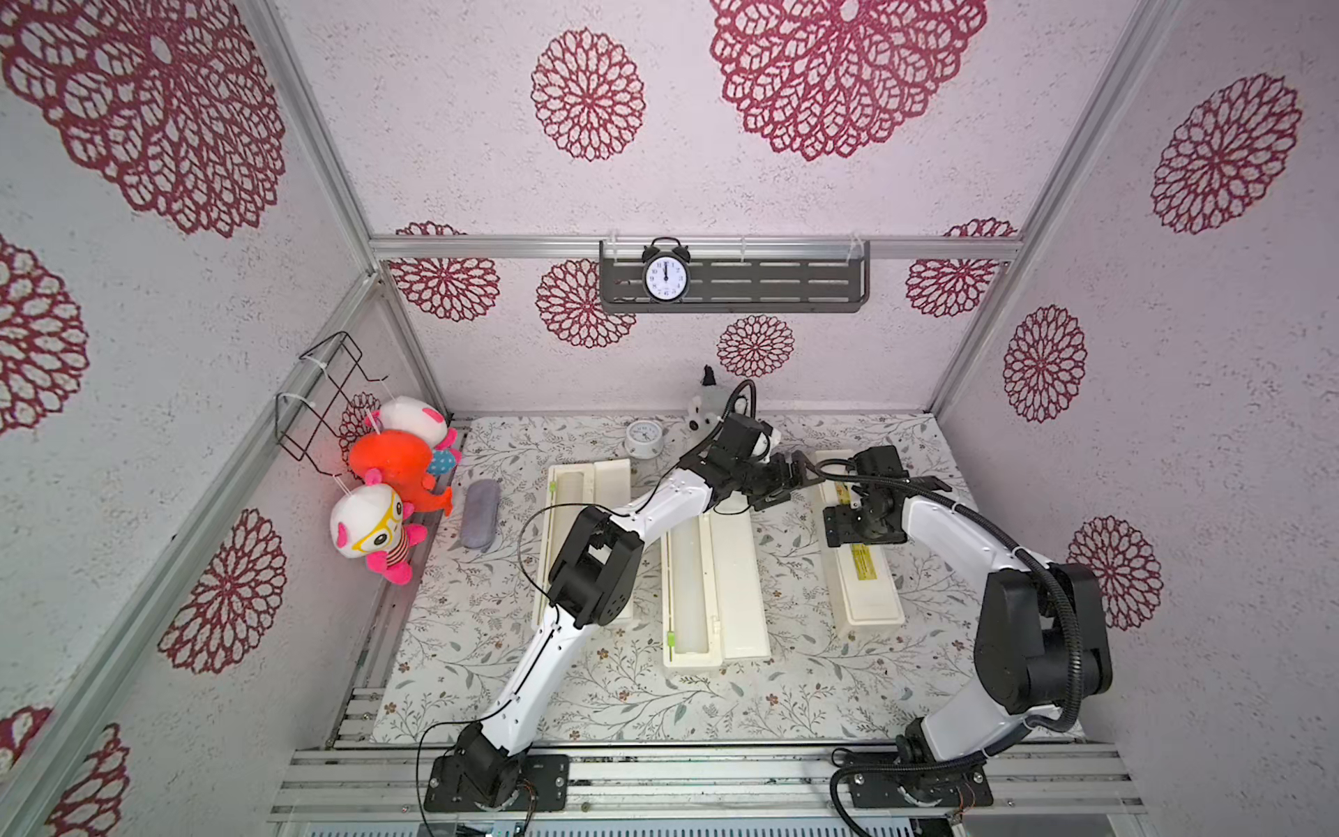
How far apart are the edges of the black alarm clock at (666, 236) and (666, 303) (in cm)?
12.1
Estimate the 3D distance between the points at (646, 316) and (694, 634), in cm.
65.1
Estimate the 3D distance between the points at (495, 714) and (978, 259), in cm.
112.7
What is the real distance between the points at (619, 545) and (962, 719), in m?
0.44
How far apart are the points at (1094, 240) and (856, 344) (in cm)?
42.5
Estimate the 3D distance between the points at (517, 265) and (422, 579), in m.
0.62
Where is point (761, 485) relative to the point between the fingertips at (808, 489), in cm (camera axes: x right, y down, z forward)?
-10.0, -1.2, -7.1
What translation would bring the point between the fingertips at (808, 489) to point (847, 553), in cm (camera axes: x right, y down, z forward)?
4.8, 10.5, -6.8
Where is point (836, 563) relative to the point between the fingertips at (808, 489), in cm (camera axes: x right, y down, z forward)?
3.0, 12.2, -6.6
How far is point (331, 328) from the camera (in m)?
0.85
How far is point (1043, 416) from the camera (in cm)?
94.1
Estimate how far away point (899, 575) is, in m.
0.97
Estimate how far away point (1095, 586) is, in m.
0.47
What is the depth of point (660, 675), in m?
0.85
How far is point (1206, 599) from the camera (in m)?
0.66
